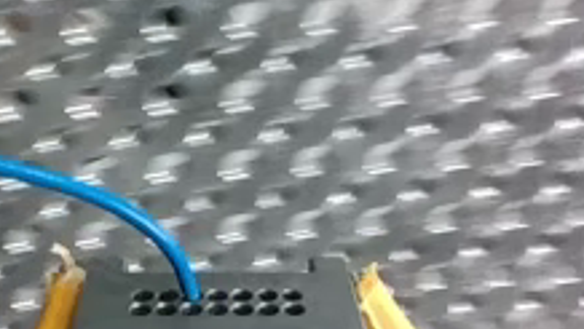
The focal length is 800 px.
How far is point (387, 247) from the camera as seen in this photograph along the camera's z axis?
0.243m

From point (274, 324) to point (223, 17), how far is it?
11.0 centimetres

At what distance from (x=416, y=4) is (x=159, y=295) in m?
0.121

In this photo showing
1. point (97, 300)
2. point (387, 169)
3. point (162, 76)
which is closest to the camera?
point (97, 300)

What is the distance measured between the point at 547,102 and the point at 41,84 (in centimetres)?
13.6

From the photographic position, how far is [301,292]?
0.398 ft

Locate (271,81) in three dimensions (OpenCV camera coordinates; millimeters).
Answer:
(-5, -22, 214)

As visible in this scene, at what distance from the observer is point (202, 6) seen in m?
0.203

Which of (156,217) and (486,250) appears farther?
(486,250)

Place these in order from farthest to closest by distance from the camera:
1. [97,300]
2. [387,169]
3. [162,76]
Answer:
[387,169], [162,76], [97,300]

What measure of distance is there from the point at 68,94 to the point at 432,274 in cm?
12.1

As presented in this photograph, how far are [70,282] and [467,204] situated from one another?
0.142 metres

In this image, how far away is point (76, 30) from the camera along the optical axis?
0.659 ft

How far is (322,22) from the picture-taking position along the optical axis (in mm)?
209

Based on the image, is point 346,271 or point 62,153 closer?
point 346,271

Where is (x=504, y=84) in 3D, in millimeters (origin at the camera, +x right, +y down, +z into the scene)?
(56, -21, 225)

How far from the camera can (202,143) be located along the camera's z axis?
21.9cm

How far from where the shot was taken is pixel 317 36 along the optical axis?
0.211 metres

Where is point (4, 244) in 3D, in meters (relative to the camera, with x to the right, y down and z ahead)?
(-0.082, 0.023, 0.223)

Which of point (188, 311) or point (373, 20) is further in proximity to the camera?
point (373, 20)

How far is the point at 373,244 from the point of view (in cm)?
24.1

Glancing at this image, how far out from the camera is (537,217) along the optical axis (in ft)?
0.805
